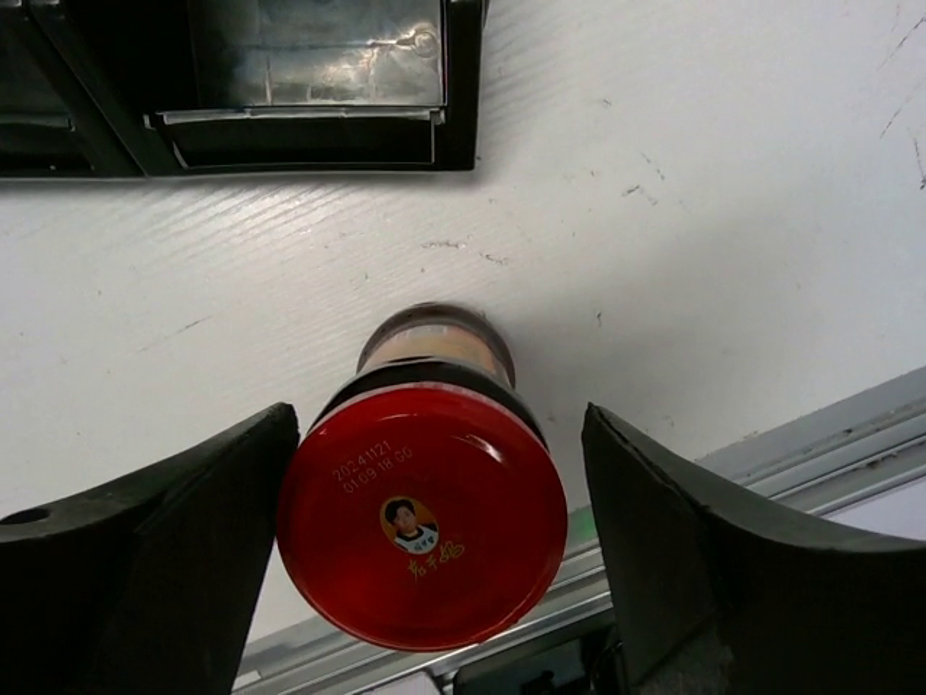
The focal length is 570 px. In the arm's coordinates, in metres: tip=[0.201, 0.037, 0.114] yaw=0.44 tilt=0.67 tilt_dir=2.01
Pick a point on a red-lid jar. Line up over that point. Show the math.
Red-lid jar: at (423, 520)
Where the gripper would land: (439, 419)
Error right in the picture ≈ -0.002 m
Error up in the picture ≈ -0.011 m
Picture right, in the arm's axes = (cos(yaw), sin(yaw)) = (cos(0.44), sin(0.44)) = (0.905, 0.426)
Picture up, in the arm's axes = (-sin(yaw), cos(yaw)) = (-0.426, 0.905)
Move = error right · picture right + error up · picture up = -0.002 · (0.905, 0.426) + (-0.011) · (-0.426, 0.905) = (0.003, -0.011) m
Target = tip + move = (0.201, 0.037) + (0.003, -0.011) = (0.204, 0.026) m
Distance to move = √(0.003² + (-0.011)²) = 0.011 m
Already lined up (within 0.02 m)? 0.011 < 0.02, so yes
